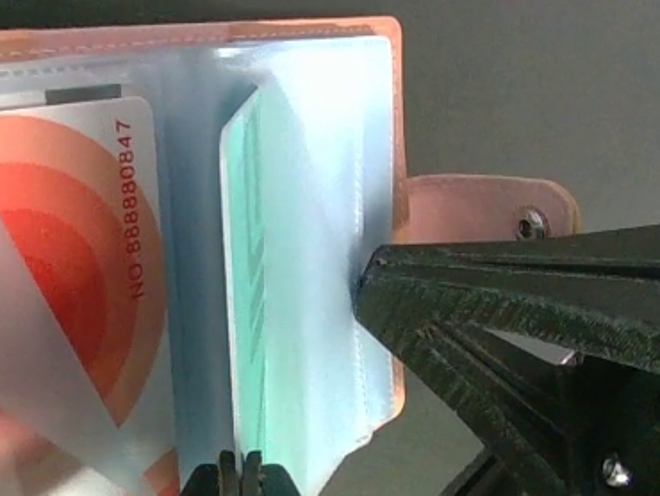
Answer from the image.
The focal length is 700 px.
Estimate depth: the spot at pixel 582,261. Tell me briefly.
Looks like 15.3 cm.
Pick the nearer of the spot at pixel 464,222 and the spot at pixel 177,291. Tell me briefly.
The spot at pixel 177,291, by the look of it.
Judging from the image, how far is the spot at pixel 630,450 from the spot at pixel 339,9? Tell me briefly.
That's roughly 10.8 cm.
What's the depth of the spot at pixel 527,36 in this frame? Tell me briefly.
24.6 cm.
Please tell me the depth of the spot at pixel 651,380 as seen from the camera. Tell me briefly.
Roughly 14.4 cm from the viewpoint.
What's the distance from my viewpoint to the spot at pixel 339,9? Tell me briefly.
The depth is 15.6 cm.
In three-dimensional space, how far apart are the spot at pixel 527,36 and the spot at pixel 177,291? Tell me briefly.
Straight line: 17.9 cm.
